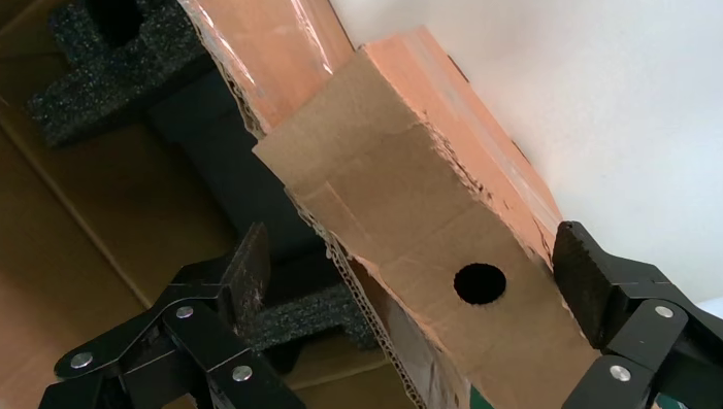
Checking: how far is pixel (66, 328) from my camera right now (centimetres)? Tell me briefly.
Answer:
The range from the camera to pixel (66, 328) is 37 cm.
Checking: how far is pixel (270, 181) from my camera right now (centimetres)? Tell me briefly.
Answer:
The range from the camera to pixel (270, 181) is 49 cm.
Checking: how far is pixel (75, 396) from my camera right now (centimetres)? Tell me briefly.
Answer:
The range from the camera to pixel (75, 396) is 8 cm.
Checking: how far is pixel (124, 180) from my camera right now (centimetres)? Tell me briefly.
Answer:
The range from the camera to pixel (124, 180) is 46 cm.
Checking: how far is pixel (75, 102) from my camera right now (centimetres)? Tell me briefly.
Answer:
The range from the camera to pixel (75, 102) is 37 cm.
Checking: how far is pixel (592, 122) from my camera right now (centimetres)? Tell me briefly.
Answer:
The range from the camera to pixel (592, 122) is 37 cm.
